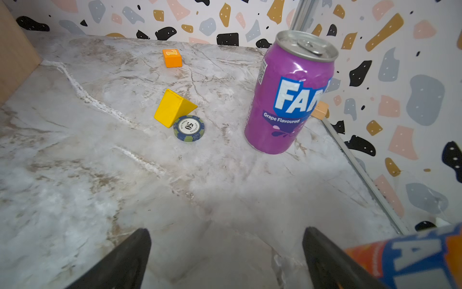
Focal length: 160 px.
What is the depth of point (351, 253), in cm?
11.9
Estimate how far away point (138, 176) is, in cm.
16.9
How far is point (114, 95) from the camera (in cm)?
23.6
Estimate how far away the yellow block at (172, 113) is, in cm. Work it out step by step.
True span ≈ 4.1 cm
Opposite edges: (165, 126), (182, 97)
Apparent span = √((182 - 165)² + (126 - 97)²) = 34 px
Depth = focal length · true span / apparent span = 160 · 4.1 / 34 = 19.3 cm
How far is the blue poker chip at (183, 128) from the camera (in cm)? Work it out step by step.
True span ≈ 3.9 cm
Opposite edges: (173, 128), (204, 128)
Apparent span = 204 - 173 = 31 px
Depth = focal length · true span / apparent span = 160 · 3.9 / 31 = 20.1 cm
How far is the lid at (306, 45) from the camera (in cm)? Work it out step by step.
True span ≈ 5.2 cm
Opposite edges: (276, 35), (337, 56)
Apparent span = √((337 - 276)² + (56 - 35)²) = 65 px
Depth = focal length · true span / apparent span = 160 · 5.2 / 65 = 12.8 cm
